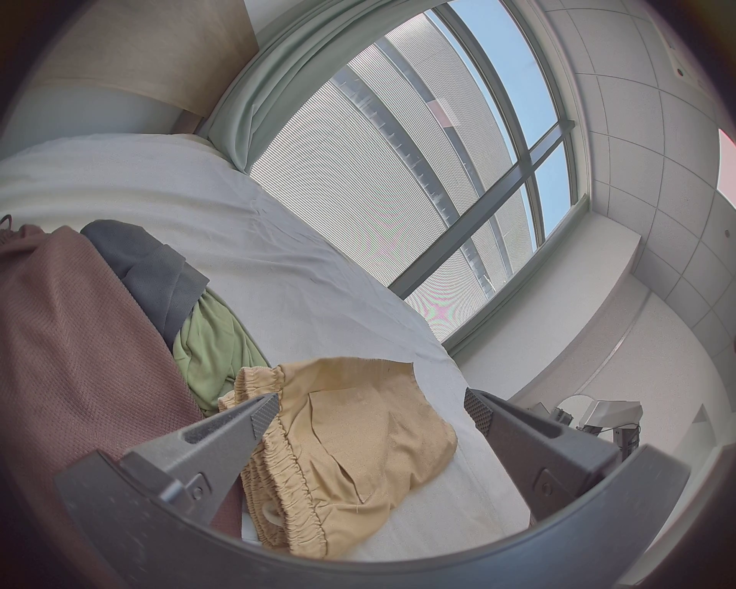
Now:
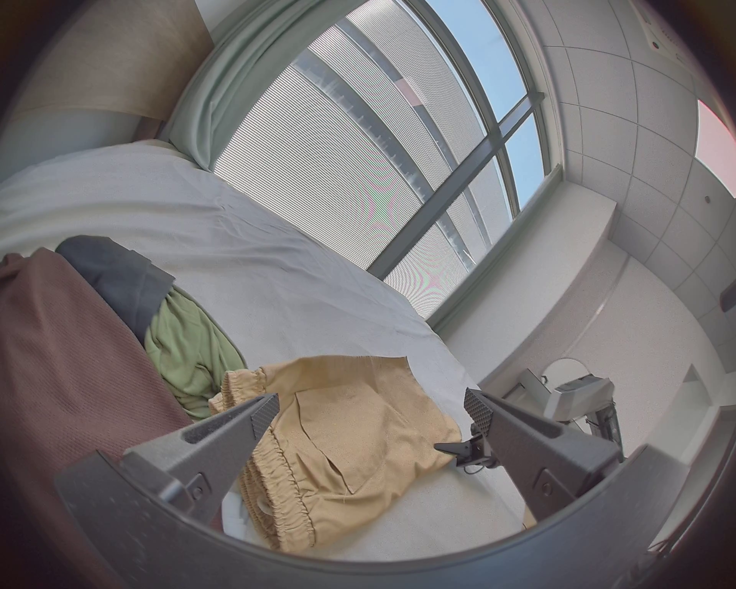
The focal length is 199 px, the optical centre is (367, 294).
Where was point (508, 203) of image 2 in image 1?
[533, 232]
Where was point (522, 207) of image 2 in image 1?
[547, 236]
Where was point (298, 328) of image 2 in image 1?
[325, 344]
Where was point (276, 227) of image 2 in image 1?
[305, 238]
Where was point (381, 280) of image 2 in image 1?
[401, 299]
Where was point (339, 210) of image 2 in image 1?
[367, 226]
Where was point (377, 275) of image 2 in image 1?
[398, 294]
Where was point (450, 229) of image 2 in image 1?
[471, 253]
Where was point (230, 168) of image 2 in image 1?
[265, 174]
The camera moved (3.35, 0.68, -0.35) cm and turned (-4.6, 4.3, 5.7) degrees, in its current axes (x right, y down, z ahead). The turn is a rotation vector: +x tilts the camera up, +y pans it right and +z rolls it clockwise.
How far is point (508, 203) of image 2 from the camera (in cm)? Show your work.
In image 1: (533, 232)
Lens distortion: too large to triangulate
Estimated depth: about 177.3 cm
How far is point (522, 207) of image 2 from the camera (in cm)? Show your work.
In image 1: (547, 236)
Lens distortion: too large to triangulate
Estimated depth: about 187.6 cm
